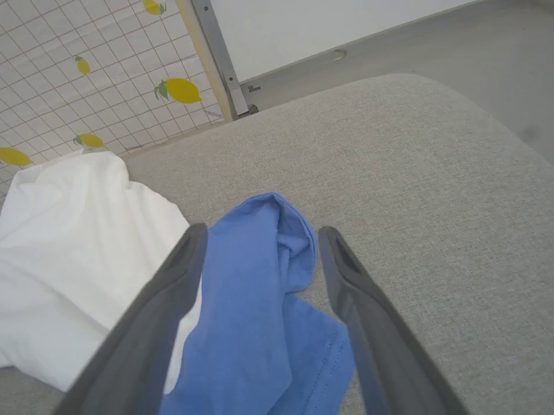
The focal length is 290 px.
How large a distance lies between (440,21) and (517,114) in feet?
1.67

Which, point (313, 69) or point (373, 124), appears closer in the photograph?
point (373, 124)

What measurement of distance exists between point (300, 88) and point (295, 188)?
0.93 m

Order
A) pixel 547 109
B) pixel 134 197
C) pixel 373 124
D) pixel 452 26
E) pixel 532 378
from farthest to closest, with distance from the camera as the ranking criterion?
1. pixel 452 26
2. pixel 547 109
3. pixel 373 124
4. pixel 134 197
5. pixel 532 378

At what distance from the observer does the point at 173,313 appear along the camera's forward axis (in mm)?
74

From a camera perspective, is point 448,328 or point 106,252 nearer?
point 448,328

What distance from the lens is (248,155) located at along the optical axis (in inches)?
13.09

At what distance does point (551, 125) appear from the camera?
765 millimetres

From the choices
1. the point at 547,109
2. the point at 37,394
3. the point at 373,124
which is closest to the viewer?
the point at 37,394

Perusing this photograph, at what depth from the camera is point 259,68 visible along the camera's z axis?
39.70 inches

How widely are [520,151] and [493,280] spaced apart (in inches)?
5.80

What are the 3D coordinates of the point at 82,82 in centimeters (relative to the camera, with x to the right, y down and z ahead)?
(-53.0, -34.3, 72.5)

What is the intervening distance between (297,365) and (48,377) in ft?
0.62

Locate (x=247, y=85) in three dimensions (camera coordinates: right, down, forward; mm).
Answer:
(-112, -463, 1071)

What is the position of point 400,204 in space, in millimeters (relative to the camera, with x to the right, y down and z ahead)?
(108, -2, 259)

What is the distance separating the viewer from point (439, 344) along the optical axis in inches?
7.53

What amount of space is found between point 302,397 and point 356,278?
0.14m

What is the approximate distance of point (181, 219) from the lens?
280 millimetres

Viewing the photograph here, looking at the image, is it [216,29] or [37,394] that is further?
[216,29]

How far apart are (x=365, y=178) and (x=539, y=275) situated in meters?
0.14

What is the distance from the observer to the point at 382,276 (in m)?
0.22

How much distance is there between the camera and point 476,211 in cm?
24.6

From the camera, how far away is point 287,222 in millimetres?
232
